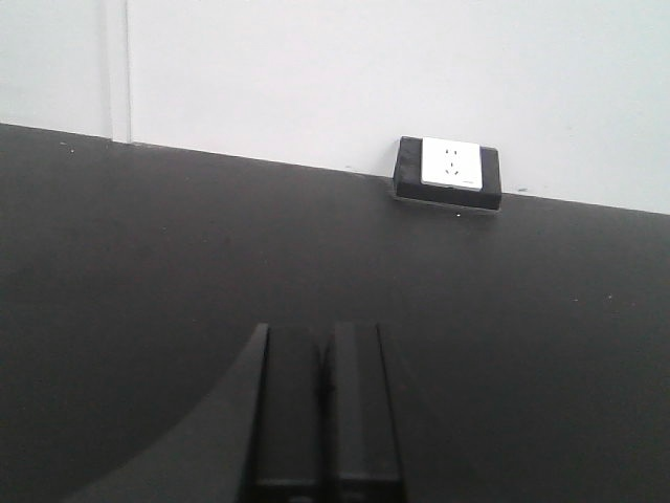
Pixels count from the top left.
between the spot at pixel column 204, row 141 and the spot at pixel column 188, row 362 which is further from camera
the spot at pixel column 204, row 141
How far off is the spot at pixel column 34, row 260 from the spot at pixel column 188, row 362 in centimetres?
roughly 20.3 cm
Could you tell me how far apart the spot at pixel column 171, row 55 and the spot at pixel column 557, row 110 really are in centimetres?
roughly 57.6 cm
